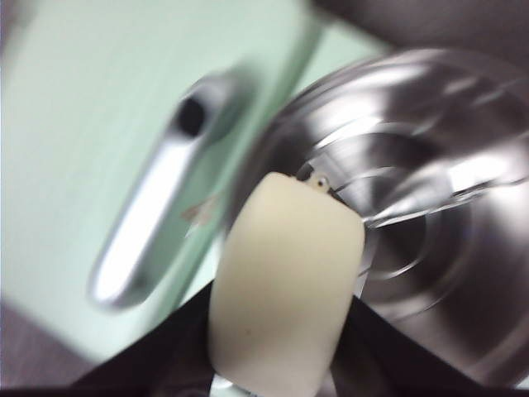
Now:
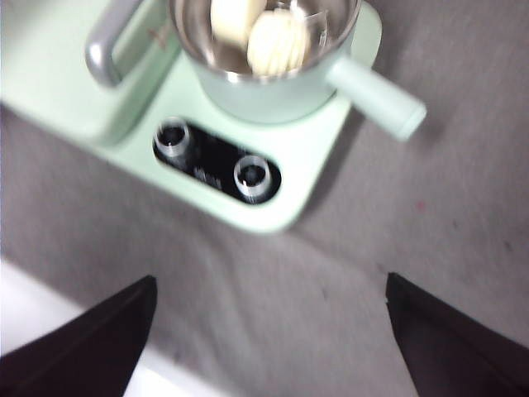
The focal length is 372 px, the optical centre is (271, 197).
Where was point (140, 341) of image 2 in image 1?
on the gripper
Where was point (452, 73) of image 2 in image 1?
out of view
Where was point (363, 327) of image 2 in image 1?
out of view
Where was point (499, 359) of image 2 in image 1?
on the gripper
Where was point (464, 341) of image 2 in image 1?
on the gripper
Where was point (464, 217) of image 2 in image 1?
out of view
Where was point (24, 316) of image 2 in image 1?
out of view
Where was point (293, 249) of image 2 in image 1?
out of view
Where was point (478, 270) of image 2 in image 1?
out of view
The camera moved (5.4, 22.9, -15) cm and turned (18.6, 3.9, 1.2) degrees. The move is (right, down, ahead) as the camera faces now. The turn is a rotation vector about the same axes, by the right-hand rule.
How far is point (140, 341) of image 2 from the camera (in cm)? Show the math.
Same point in image 1: it moves with the camera, so can't triangulate
Depth by eye ≈ 11.0 cm
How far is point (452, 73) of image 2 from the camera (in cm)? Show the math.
Same point in image 1: out of view, so can't triangulate
Depth by eye ≈ 41.9 cm
